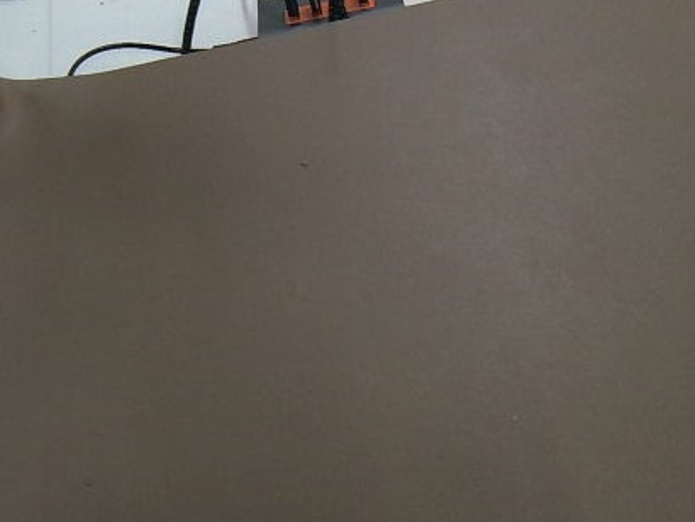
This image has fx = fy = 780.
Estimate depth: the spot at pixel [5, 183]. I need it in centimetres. 39.2
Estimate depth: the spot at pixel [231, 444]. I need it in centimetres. 32.5
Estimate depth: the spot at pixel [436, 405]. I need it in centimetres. 32.4
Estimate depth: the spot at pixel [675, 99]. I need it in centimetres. 37.2
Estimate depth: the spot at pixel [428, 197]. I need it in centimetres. 36.4
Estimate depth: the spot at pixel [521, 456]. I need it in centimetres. 31.2
